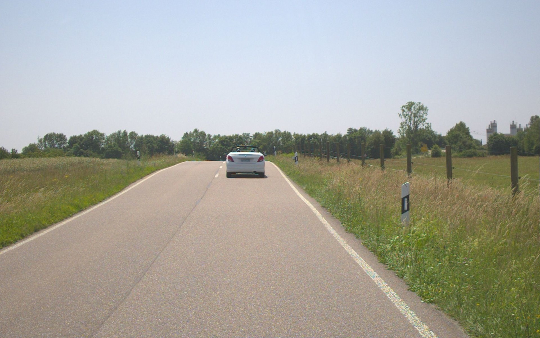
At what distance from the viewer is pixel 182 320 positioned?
842 centimetres

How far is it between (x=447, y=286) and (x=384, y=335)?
2010 millimetres

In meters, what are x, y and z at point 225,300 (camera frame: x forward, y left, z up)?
(9.57, 0.42, -1.33)

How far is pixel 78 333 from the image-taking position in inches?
316

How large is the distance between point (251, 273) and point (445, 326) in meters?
3.70

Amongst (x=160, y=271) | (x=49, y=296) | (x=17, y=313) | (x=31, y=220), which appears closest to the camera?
(x=17, y=313)

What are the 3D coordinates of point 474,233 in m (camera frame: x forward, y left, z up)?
(13.57, -2.90, -0.94)

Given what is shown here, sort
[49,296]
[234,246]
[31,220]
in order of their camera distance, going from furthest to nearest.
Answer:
[31,220] > [234,246] > [49,296]

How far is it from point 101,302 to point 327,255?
15.6 ft

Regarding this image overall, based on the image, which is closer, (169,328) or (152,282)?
(169,328)

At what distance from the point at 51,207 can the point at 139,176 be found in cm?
1700

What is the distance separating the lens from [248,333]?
7.91m

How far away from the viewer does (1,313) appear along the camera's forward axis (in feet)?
30.2

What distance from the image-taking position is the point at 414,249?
12.4 m

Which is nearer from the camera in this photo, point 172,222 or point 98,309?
point 98,309

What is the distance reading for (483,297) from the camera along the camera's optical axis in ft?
28.5

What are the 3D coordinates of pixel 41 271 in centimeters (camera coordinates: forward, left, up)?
(1250, 294, -136)

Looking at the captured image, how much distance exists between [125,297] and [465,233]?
16.0ft

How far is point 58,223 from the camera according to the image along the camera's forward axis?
801 inches

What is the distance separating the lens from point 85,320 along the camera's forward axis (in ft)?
28.4

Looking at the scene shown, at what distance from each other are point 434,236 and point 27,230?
8468 millimetres

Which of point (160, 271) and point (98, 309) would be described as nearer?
point (98, 309)

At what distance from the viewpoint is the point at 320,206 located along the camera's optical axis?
23214 mm
